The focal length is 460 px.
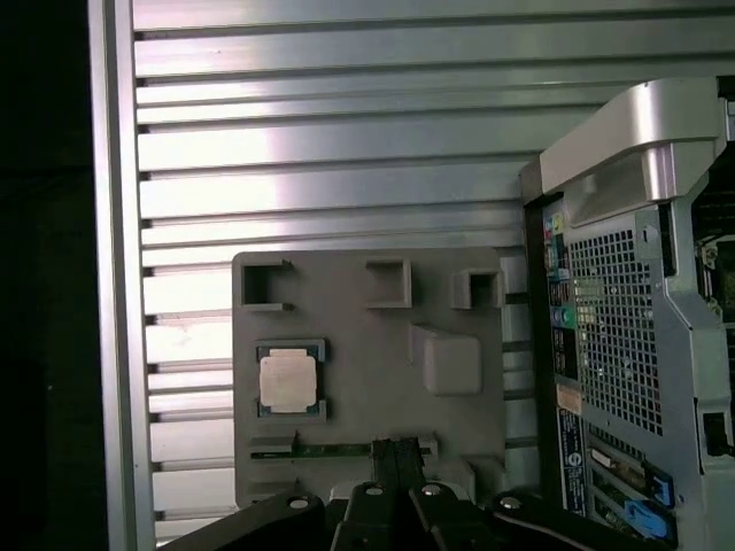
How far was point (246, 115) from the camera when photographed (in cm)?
37.8

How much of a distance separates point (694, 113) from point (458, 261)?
190 millimetres

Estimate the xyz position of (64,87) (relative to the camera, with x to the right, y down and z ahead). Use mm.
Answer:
(-796, -513, 1189)

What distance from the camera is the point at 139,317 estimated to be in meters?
0.371

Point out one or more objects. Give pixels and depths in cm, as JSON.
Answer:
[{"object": "thin green strip", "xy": [334, 451], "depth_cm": 35.8}, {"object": "tray", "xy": [357, 346], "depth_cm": 36.8}, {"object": "cpu", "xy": [288, 380], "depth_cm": 35.1}]

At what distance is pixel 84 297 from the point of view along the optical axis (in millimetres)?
1187

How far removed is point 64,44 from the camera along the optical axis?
1197 mm

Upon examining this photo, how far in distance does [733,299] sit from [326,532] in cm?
39.8

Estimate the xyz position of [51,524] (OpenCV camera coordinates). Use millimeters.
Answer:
(-814, 627, 1164)

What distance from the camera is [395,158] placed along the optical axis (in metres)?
0.379

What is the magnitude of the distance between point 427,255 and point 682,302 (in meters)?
0.187

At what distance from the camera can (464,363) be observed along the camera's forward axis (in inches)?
9.05

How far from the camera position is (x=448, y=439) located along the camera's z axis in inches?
14.48

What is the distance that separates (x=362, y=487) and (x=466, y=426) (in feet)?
0.900

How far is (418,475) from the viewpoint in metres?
0.133

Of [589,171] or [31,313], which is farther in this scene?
[31,313]

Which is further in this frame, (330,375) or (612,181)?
(330,375)

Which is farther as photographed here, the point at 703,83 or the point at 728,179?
the point at 728,179
